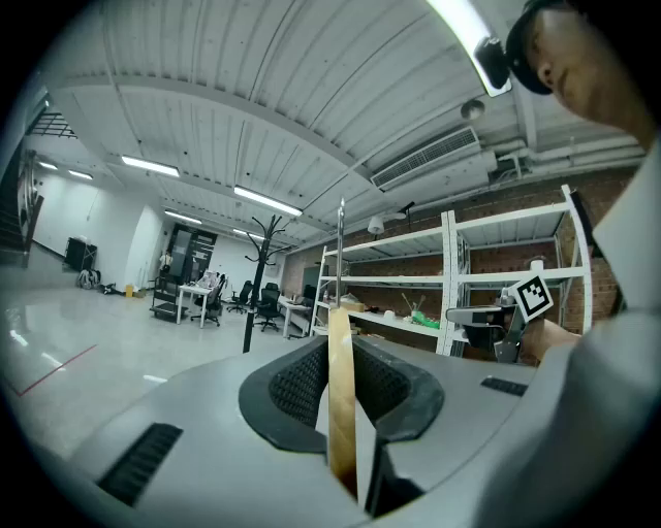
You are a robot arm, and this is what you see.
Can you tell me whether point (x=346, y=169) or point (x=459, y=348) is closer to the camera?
point (x=459, y=348)
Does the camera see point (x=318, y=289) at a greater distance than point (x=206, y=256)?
Nope
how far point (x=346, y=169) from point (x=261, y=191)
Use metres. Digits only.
1.90
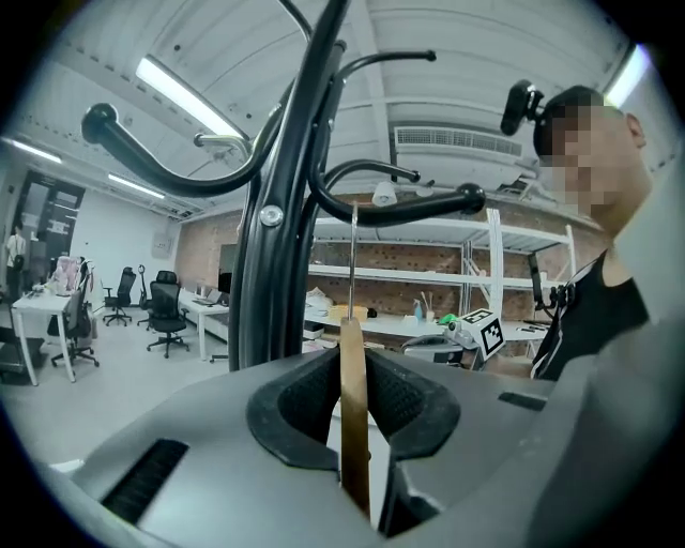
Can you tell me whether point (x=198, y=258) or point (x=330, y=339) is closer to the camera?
point (x=330, y=339)
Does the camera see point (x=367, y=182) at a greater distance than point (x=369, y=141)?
Yep
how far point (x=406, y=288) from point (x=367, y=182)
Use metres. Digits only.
1.42
